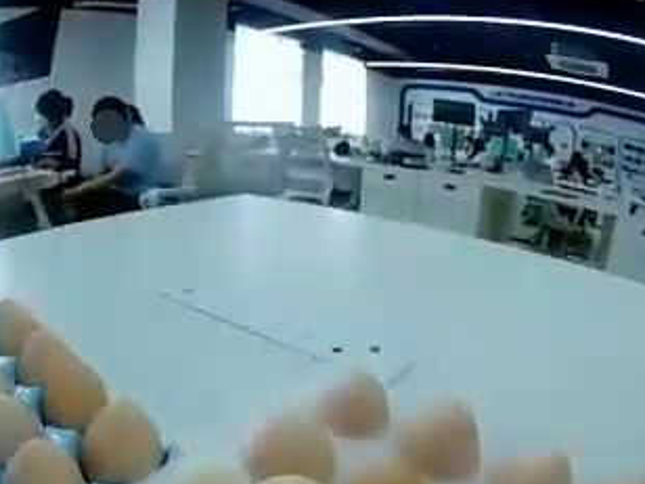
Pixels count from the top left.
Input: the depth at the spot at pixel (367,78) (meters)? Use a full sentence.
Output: The distance from the camera to the spot at pixel (367,78) comes out to 6.19 metres.
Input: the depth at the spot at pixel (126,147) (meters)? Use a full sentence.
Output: The distance from the camera to the spot at pixel (126,147) comes out to 2.21 metres.
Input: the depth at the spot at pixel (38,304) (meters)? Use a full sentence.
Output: The distance from the camera to the spot at pixel (38,304) comes out to 0.41 metres.
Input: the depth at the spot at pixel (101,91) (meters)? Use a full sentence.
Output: The distance from the camera to the spot at pixel (101,91) comes out to 4.51 metres.
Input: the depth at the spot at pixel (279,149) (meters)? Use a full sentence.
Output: The distance from the camera to the spot at pixel (279,149) comes out to 2.13 metres.
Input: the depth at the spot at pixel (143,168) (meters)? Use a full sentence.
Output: The distance from the camera to the spot at pixel (143,168) comes out to 2.25 metres.
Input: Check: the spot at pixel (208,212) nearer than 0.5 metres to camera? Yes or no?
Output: no
